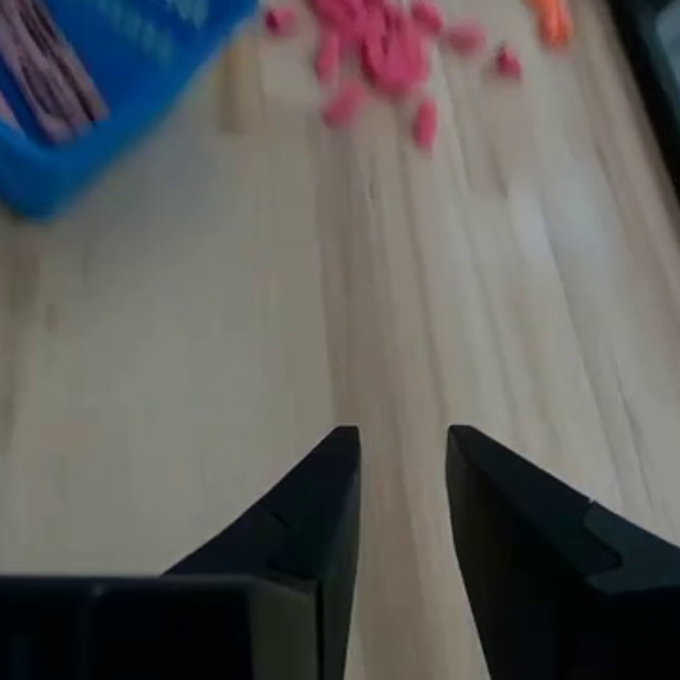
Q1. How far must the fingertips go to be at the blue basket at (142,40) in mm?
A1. 220

